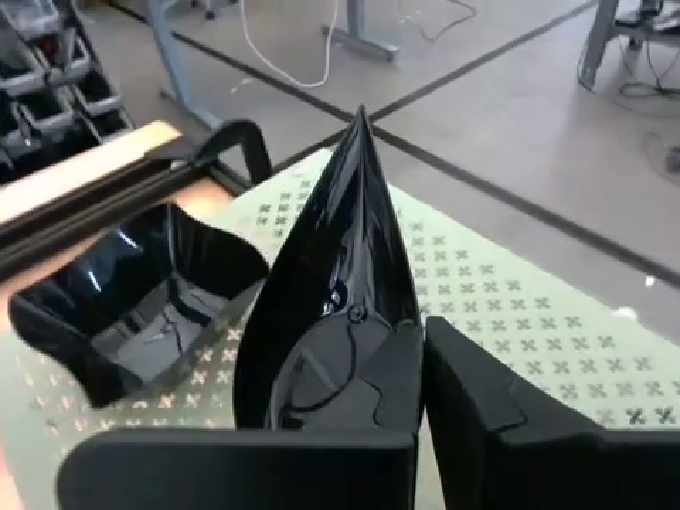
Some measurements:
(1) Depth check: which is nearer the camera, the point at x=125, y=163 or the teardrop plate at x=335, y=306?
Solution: The teardrop plate at x=335, y=306.
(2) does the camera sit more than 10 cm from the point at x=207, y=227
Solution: Yep.
